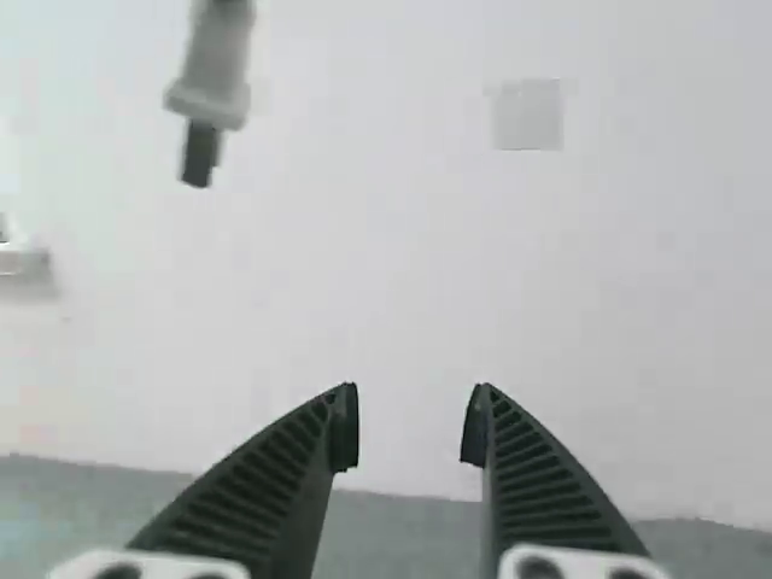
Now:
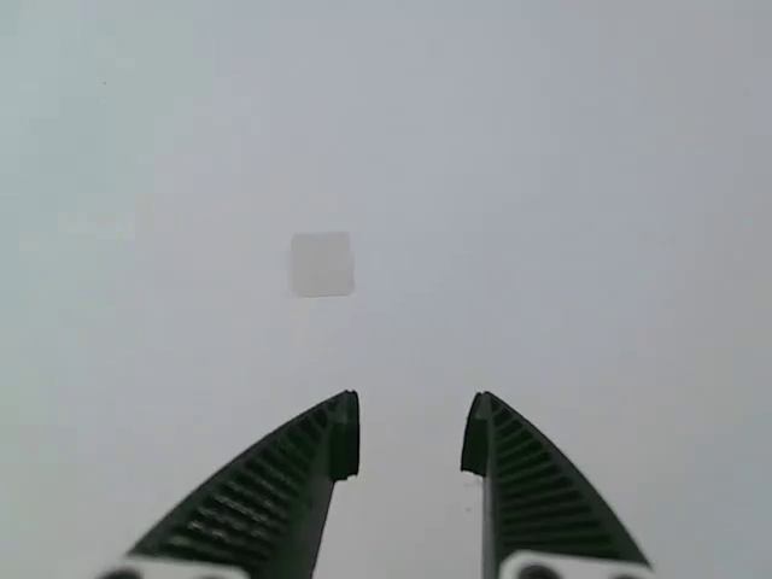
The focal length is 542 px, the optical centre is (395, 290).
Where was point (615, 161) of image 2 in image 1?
out of view
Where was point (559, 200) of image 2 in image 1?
out of view
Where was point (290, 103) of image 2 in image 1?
out of view
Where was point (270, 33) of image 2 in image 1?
out of view
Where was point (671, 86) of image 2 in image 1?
out of view
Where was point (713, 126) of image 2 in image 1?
out of view
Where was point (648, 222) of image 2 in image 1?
out of view
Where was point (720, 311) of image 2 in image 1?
out of view
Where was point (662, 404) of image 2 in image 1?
out of view
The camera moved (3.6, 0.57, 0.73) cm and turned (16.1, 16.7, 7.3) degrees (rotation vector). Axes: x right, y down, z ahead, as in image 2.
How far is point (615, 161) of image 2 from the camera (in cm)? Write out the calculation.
In image 1: out of view, so can't triangulate
Depth ≈ 41.2 cm
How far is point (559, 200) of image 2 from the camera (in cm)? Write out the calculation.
In image 1: out of view, so can't triangulate
Depth ≈ 40.9 cm
